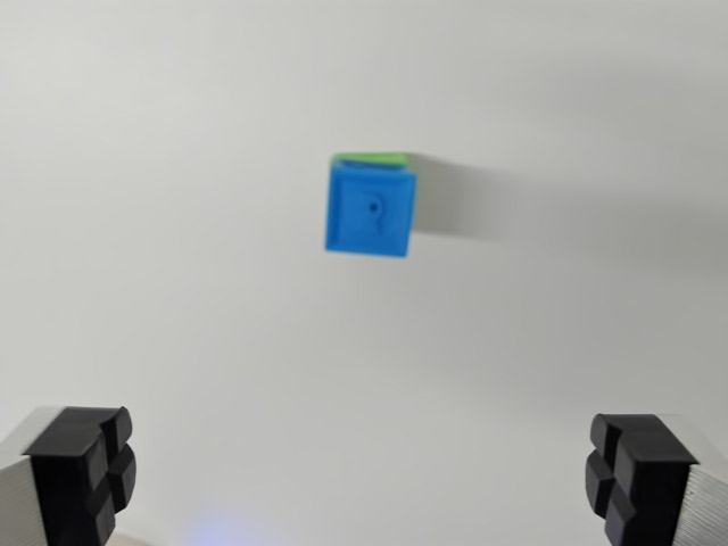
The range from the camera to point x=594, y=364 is 49.3 centimeters.
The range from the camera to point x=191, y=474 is 52.6 centimeters.
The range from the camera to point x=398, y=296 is 47.8 centimeters.
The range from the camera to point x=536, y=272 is 47.1 centimeters.
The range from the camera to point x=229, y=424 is 51.1 centimeters.
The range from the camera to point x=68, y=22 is 42.4 centimeters.
